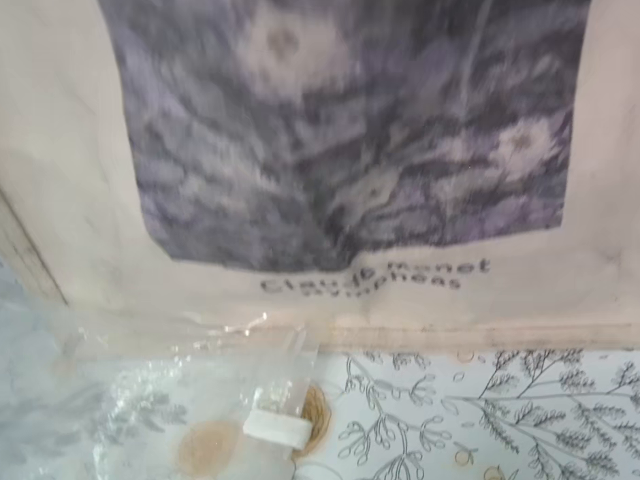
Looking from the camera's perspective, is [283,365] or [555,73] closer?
[555,73]

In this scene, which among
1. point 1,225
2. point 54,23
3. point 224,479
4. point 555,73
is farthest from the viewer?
point 1,225

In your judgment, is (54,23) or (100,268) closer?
(54,23)

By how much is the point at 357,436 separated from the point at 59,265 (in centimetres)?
16.2

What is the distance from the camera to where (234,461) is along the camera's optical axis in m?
0.231

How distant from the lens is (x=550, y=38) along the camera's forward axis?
0.475 feet

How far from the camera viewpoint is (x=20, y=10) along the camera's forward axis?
188 mm

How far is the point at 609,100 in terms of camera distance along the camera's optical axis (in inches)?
6.07

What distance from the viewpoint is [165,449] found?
245 millimetres

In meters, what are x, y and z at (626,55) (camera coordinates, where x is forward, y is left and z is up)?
(0.144, -0.107, 0.061)

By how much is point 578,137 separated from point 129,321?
0.242m

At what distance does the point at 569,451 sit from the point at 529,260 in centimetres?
8.8

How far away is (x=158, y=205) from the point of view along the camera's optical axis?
0.222m

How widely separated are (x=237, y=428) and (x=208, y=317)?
62 millimetres

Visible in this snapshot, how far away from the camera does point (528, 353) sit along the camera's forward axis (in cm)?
22.6

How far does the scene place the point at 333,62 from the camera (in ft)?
0.523

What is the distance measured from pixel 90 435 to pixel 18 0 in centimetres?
18.0

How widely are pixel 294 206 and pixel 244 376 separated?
0.103 meters

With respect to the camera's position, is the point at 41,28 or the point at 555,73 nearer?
the point at 555,73

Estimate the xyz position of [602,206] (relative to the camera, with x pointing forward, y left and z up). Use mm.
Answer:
(180, -124, 15)

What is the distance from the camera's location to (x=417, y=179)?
0.186 m

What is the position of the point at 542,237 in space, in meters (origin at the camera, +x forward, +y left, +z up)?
(0.197, -0.103, 0.002)

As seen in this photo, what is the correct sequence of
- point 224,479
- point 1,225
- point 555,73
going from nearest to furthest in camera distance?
point 555,73
point 224,479
point 1,225
